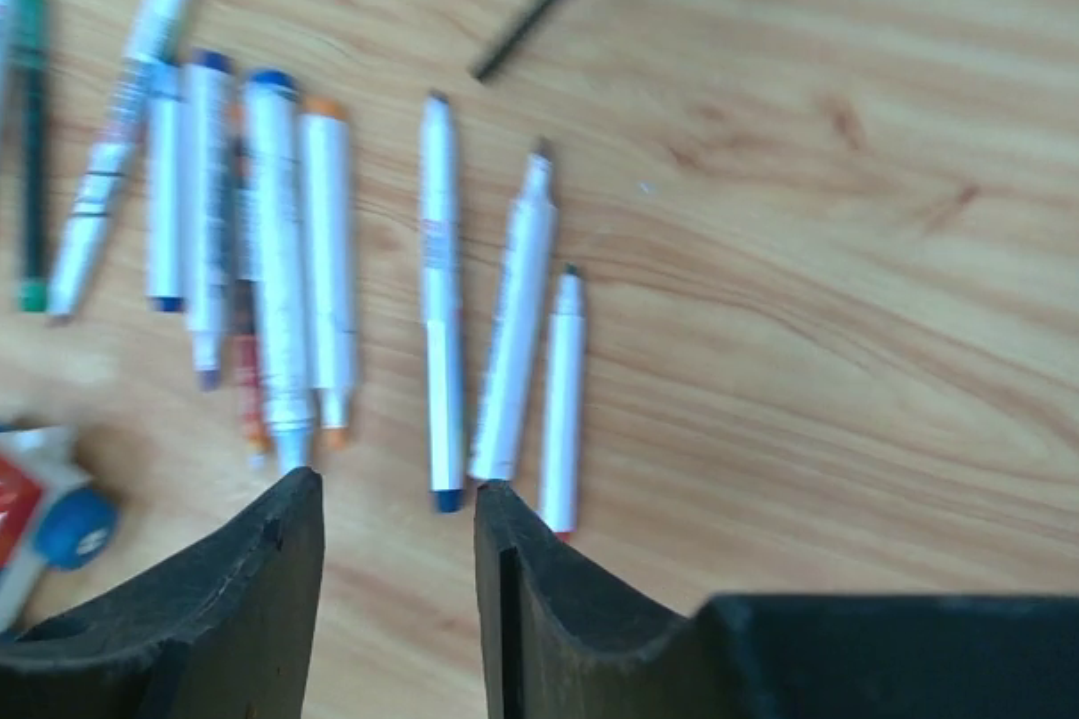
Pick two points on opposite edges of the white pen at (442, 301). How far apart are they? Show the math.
Real size ~ 13.3 cm
Edges: (437, 91), (447, 511)
Size in pixels = sqrt((447 - 437)**2 + (511 - 91)**2) = 420 px
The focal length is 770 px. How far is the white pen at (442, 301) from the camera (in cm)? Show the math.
Depth = focal length * real size / size in pixels = 770 * 13.3 / 420 = 24.4 cm
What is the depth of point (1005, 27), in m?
0.210
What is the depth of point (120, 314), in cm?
27.1
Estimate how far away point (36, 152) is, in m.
0.267
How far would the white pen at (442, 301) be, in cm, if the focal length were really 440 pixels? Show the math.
Depth = focal length * real size / size in pixels = 440 * 13.3 / 420 = 13.9 cm
